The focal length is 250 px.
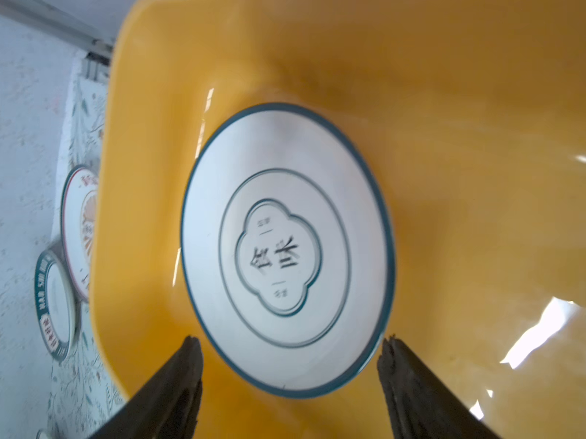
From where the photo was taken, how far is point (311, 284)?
0.510ft

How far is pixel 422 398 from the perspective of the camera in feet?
0.225

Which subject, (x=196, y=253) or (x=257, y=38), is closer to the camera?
(x=257, y=38)

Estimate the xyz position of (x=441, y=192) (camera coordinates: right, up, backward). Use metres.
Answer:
(0.076, 0.013, -0.124)

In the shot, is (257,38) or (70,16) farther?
(70,16)

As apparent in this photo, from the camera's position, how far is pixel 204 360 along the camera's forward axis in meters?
0.208

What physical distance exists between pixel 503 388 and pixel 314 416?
116 millimetres

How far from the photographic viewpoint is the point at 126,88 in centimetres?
16.5

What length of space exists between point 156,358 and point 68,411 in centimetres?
47.8

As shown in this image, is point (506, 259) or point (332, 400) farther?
point (332, 400)

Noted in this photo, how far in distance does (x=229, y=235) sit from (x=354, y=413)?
14.2cm

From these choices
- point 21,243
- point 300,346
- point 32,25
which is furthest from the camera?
point 21,243

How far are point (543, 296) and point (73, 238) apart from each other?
1.749 feet

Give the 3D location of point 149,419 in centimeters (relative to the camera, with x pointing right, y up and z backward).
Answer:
(-3.6, -4.7, -6.3)

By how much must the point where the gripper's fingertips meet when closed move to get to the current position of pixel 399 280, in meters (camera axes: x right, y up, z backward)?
(0.060, 0.016, -0.044)

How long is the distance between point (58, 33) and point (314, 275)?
0.505 m

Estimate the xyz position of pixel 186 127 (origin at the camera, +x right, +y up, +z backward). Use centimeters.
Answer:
(-8.7, 7.1, -20.1)

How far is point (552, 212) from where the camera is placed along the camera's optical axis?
0.103 m

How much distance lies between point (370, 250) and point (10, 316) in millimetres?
690

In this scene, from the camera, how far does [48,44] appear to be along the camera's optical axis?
1.212ft

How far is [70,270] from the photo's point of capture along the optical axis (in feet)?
1.264

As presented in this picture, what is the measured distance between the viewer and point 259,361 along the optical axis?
17.7 cm

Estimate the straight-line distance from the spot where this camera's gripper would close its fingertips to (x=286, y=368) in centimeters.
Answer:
8.1

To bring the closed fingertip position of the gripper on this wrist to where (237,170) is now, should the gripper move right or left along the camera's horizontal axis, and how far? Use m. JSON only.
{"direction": "left", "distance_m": 0.041}

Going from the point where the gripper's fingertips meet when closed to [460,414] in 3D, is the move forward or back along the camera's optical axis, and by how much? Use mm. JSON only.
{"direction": "back", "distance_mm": 34}

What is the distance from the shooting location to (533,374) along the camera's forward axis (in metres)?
0.112

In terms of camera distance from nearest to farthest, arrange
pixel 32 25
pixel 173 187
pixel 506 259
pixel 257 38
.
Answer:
pixel 506 259, pixel 257 38, pixel 173 187, pixel 32 25
